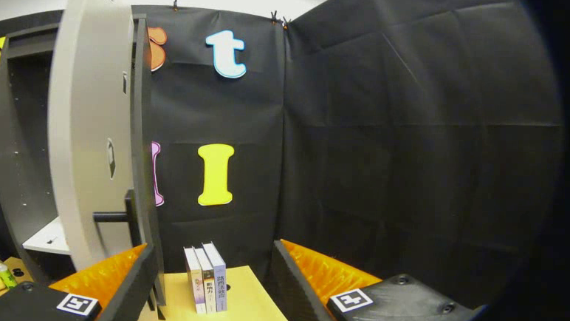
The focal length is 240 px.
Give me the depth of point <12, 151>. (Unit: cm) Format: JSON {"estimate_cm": 28.8}
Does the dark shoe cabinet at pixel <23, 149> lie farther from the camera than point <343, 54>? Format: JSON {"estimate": false}
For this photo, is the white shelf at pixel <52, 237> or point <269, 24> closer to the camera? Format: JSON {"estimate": "white shelf at pixel <52, 237>"}
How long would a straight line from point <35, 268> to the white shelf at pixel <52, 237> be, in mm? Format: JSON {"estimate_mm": 145}
